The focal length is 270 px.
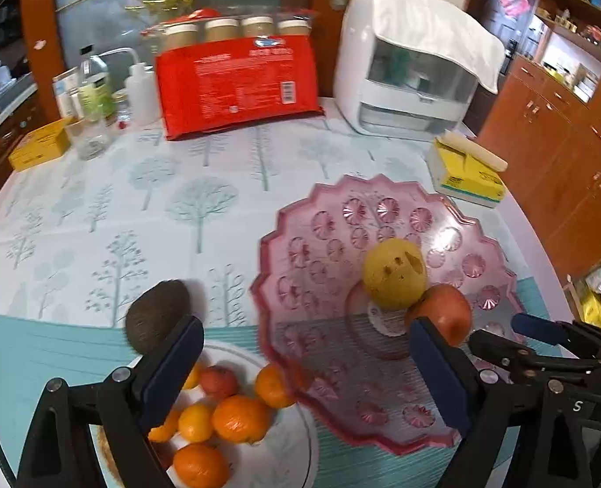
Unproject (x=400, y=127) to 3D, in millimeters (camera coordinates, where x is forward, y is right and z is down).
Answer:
(471, 196, -229)

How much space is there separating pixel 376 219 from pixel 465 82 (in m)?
0.374

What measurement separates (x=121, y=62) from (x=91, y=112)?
122 mm

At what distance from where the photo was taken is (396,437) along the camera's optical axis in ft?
0.468

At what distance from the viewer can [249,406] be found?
174mm

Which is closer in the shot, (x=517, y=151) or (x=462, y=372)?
(x=462, y=372)

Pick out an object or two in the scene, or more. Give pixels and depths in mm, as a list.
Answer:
- white plate [277,471]: 171 mm
- avocado [157,315]: 193 mm

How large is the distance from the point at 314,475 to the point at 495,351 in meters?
0.180

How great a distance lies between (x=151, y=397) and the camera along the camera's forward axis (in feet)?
0.214

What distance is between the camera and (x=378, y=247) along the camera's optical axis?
25.1 centimetres

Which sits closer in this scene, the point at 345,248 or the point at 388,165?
the point at 345,248

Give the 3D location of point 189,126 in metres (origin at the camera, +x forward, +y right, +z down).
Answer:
(0.387, -0.182, -0.192)

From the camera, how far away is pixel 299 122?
18.63 inches

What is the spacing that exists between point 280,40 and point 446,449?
607 millimetres

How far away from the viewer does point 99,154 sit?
1.251 ft

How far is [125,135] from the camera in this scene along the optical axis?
41.9cm

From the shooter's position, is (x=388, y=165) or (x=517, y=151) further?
(x=517, y=151)

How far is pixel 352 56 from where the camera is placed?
0.377 m
